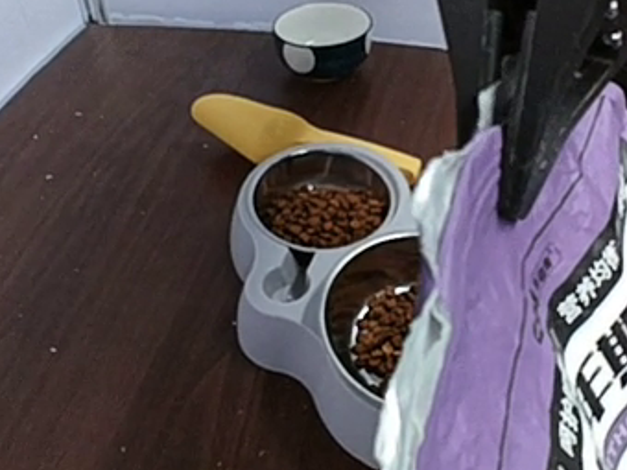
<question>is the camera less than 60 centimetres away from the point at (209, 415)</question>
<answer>yes</answer>
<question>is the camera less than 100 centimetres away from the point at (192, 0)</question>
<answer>yes</answer>
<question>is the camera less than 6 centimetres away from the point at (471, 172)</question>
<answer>no</answer>
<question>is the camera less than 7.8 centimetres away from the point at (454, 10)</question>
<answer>no</answer>
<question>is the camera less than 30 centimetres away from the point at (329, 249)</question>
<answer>no</answer>
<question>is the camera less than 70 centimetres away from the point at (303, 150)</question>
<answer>yes</answer>
